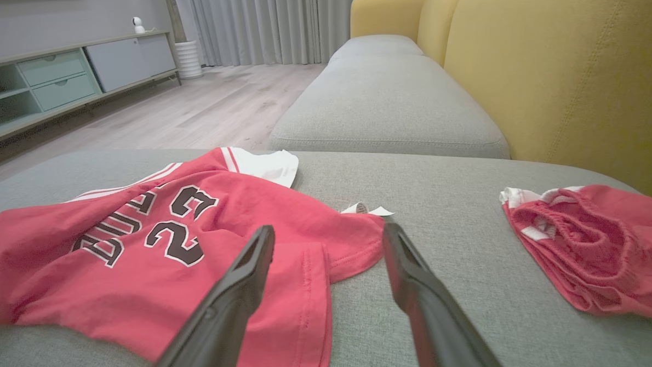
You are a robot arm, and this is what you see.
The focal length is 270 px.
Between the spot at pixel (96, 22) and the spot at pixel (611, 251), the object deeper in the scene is the spot at pixel (96, 22).
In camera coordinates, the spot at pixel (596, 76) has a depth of 0.44m.
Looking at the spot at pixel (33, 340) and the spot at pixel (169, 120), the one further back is the spot at pixel (169, 120).
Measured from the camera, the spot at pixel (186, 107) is 2.15m away.
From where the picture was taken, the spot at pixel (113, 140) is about 1.64m away.
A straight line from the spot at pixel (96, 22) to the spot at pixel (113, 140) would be 1.41m long.
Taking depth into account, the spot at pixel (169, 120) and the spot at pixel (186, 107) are 0.29m apart.
